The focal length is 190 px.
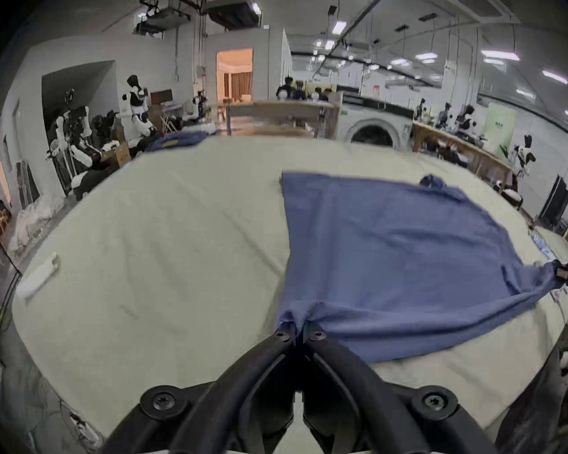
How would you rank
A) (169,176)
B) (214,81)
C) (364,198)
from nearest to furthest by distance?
(364,198) < (169,176) < (214,81)

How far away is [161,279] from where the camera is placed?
229 millimetres

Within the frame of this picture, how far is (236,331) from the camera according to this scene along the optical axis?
184mm

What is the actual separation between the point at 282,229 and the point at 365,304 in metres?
0.174

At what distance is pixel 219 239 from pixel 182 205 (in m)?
0.147

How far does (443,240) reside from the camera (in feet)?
0.956

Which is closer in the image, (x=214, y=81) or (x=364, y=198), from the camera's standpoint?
(x=364, y=198)

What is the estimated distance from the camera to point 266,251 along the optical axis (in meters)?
0.276

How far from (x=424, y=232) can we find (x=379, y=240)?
4.59 inches

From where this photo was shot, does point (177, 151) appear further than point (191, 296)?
Yes

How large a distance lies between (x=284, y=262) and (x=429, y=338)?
8.16 inches

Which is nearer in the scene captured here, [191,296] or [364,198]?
[191,296]

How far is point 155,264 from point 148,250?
40 mm

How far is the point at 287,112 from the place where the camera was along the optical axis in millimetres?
1312

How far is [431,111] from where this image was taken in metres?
4.382

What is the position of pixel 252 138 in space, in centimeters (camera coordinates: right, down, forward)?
(-15.4, -41.8, 84.7)

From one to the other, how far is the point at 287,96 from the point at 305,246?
2695 mm

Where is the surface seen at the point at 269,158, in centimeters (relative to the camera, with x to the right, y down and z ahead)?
(-4.8, -22.1, 59.7)

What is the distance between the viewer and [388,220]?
33.4 cm

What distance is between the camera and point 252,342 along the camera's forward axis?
0.175 m

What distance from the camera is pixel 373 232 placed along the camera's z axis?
30.7 cm

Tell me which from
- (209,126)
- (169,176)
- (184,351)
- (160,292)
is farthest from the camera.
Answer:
(209,126)

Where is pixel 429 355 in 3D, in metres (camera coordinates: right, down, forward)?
(0.148, 0.131, 0.127)
